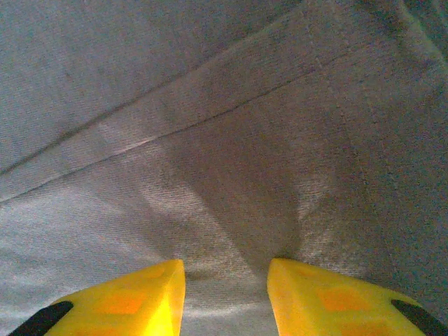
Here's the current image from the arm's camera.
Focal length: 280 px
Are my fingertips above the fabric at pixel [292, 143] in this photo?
no
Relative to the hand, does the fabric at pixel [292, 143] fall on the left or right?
right
